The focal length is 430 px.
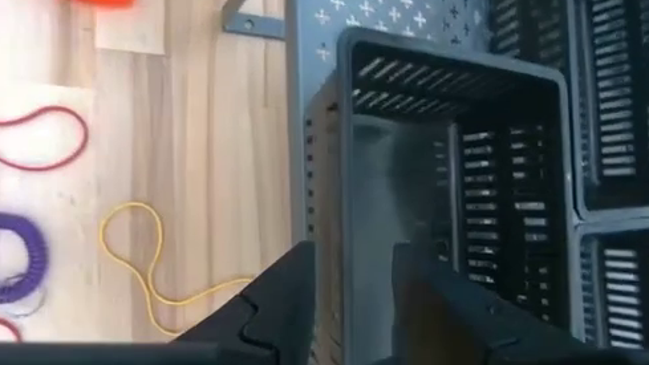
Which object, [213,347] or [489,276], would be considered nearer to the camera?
[213,347]

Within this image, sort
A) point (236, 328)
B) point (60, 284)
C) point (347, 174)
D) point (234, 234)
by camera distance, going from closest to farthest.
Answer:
point (236, 328)
point (347, 174)
point (60, 284)
point (234, 234)

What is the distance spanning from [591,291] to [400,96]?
0.618 feet

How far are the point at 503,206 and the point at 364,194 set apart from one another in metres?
0.068

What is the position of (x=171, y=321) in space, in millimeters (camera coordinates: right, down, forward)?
(-100, 92, 280)

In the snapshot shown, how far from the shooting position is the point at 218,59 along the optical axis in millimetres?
305

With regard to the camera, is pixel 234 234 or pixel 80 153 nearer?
pixel 80 153

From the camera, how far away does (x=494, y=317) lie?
6.8 centimetres

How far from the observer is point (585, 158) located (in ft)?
0.889

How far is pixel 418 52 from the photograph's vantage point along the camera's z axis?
0.146 metres

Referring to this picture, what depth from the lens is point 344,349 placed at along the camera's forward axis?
0.127 m

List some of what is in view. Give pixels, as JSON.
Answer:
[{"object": "black mesh tray", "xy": [458, 90]}]

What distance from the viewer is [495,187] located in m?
0.206

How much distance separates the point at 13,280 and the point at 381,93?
23.1 centimetres

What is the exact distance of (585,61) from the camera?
0.270 m

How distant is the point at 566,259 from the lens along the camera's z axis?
0.177m

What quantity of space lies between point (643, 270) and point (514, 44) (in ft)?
0.505

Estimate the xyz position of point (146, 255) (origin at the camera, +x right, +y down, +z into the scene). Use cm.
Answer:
(-11.5, 4.7, 27.6)
